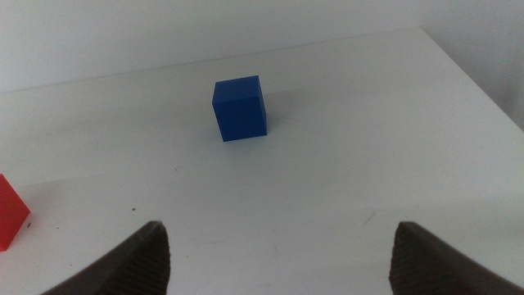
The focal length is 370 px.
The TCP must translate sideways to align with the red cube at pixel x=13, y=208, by 245 mm to the left.
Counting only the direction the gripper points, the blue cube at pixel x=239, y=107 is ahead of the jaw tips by 287 mm.
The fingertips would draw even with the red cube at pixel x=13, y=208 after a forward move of 211 mm.
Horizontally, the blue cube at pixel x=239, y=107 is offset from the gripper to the left.
